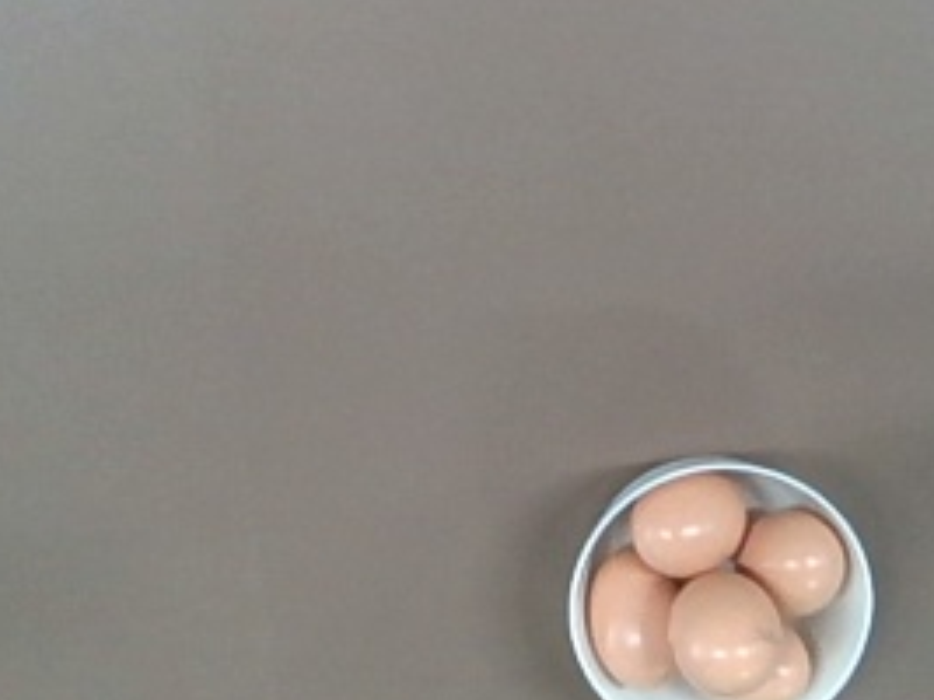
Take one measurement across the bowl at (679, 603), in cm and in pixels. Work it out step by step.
Actual span ≈ 11.9 cm
Edge pixels: (571, 603), (872, 603)
Apparent span = 872 − 571 = 301 px
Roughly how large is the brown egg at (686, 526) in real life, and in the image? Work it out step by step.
Actual span ≈ 4.8 cm
Edge pixels: (637, 552), (746, 497)
Apparent span = √((746 − 637)² + (552 − 497)²) = 122 px
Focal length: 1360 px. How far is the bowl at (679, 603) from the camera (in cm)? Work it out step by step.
Depth = focal length × actual span ÷ apparent span = 1360 × 11.9 ÷ 301 = 53.8 cm
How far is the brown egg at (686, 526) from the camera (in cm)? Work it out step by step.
Depth = focal length × actual span ÷ apparent span = 1360 × 4.8 ÷ 122 = 53.5 cm
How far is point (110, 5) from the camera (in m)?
0.531
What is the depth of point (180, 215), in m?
0.546
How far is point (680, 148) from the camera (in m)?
0.540
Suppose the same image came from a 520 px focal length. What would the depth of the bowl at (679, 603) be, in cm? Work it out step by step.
Depth = focal length × actual span ÷ apparent span = 520 × 11.9 ÷ 301 = 20.6 cm
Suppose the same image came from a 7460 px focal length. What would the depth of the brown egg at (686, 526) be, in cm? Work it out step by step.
Depth = focal length × actual span ÷ apparent span = 7460 × 4.8 ÷ 122 = 293.5 cm
